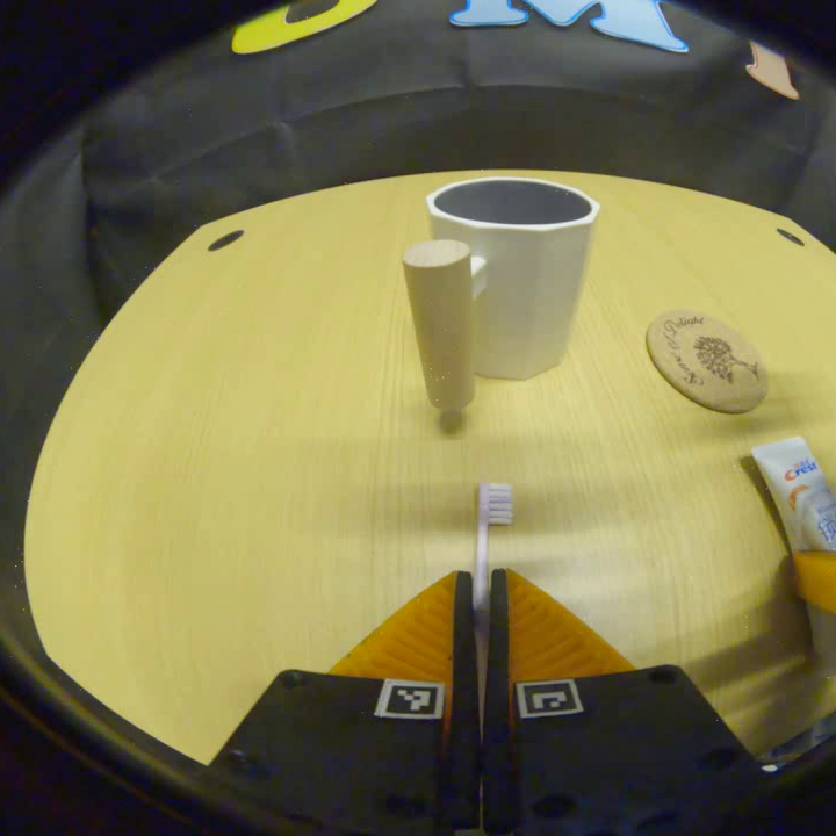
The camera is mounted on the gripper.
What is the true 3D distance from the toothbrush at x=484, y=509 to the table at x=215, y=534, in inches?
The estimated distance from the table at x=215, y=534 to the toothbrush at x=484, y=509 is 5.9in.
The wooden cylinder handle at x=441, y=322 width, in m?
The true width of the wooden cylinder handle at x=441, y=322 is 0.020m.
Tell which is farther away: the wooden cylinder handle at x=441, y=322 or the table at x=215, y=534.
Of the wooden cylinder handle at x=441, y=322 and the table at x=215, y=534, the one with the larger depth is the table.
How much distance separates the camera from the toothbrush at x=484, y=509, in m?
The depth of the toothbrush at x=484, y=509 is 0.162m.
